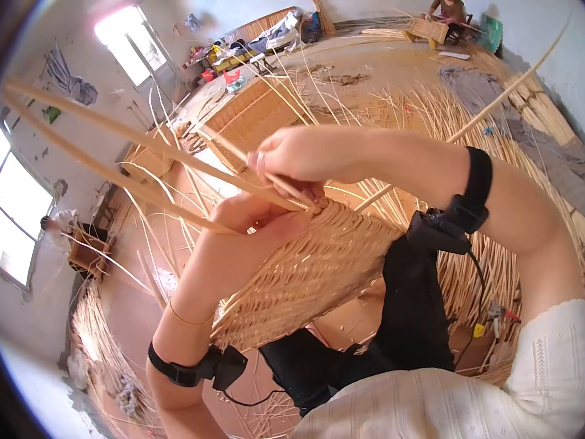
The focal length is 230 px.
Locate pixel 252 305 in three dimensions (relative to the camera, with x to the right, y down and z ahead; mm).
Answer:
(-51, 105, 259)

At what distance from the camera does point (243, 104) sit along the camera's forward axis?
169.2 cm

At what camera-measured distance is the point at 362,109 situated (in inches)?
59.45

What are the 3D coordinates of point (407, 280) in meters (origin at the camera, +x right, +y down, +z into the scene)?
(0.242, 0.131, 0.420)

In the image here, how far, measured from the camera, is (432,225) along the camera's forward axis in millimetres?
186

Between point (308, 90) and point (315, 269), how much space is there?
2164mm

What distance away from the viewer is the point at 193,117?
288.5cm

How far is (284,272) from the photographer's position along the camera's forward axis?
0.814ft

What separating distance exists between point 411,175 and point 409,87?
1.958m

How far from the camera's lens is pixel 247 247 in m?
0.160

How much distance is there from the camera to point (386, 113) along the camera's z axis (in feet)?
4.610

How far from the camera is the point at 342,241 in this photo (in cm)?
28.4

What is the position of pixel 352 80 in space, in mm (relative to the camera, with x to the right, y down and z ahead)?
(547, -1354, 1816)

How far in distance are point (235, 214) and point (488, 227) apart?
212 millimetres

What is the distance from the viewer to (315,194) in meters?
0.213

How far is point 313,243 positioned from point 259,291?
0.084 metres
